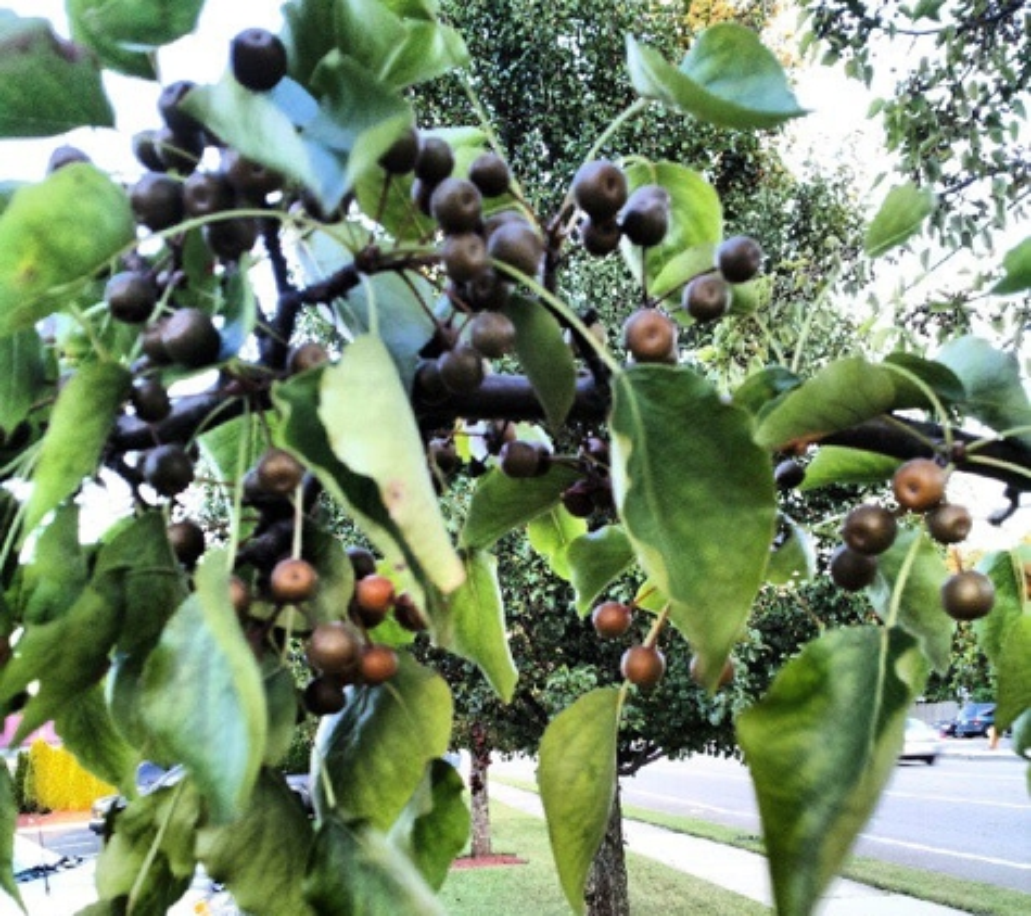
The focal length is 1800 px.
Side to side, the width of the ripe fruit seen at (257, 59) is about 1 centimetre.
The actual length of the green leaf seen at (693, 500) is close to 6 centimetres.
